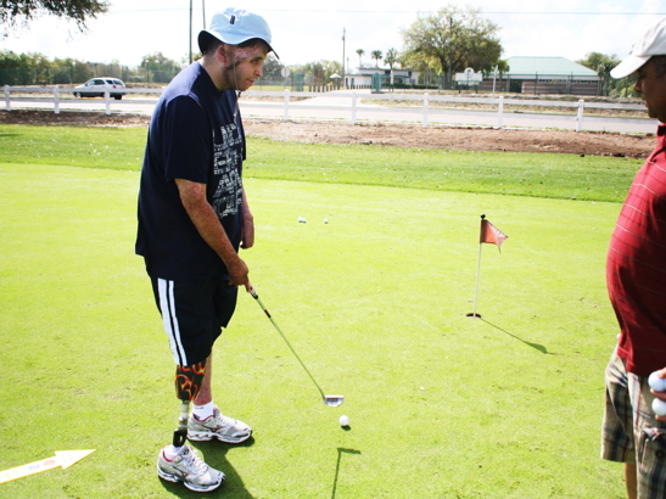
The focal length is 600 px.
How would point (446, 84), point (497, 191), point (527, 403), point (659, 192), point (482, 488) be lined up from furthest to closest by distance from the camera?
point (446, 84), point (497, 191), point (527, 403), point (482, 488), point (659, 192)

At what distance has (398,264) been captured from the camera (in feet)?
20.1

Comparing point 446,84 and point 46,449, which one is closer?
point 46,449

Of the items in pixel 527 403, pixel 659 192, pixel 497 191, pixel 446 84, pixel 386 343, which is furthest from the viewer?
pixel 446 84

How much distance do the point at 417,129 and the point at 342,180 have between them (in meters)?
11.9

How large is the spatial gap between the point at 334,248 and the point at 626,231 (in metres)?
4.68

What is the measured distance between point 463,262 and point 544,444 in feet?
10.7

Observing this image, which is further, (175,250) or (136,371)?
(136,371)

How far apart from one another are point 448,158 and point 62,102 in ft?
76.5

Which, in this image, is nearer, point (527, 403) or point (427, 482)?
point (427, 482)

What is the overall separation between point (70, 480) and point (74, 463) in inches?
5.0

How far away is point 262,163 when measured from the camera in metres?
14.6

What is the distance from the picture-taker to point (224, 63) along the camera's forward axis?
2.80 m

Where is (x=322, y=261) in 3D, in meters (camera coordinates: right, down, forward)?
(-0.11, 0.12, 6.16)

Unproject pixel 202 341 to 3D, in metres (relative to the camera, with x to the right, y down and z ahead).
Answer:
(-0.65, 0.46, 2.98)

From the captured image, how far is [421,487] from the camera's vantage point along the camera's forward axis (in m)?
2.74

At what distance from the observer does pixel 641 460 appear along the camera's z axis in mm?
2029

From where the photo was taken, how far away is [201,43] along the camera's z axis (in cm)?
286

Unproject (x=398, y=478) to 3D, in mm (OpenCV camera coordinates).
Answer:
(310, 1080, 2805)

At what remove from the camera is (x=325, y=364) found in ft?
12.8

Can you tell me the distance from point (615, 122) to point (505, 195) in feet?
62.7

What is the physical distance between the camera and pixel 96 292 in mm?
5153

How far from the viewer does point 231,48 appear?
277 cm
